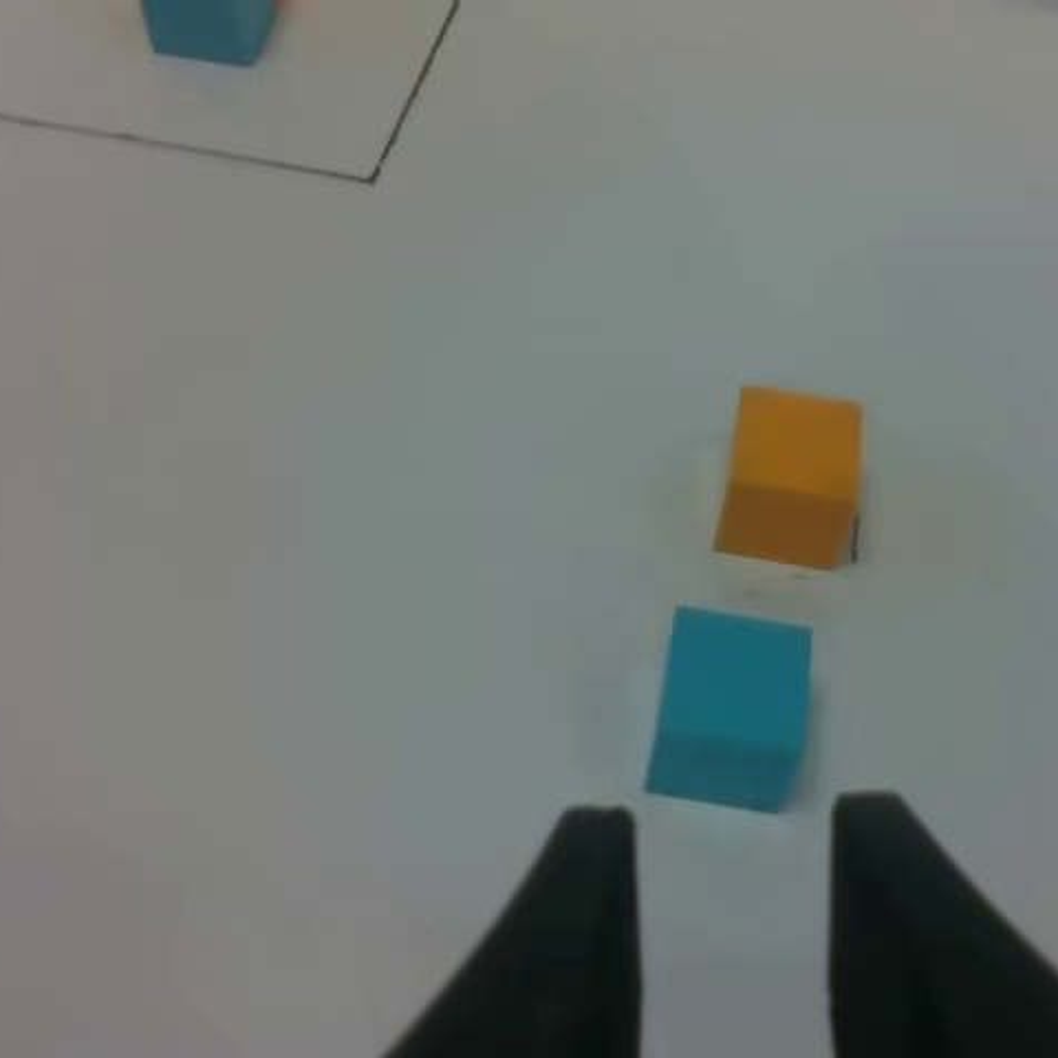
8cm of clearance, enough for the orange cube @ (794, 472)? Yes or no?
Yes
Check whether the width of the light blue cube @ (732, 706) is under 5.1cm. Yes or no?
Yes
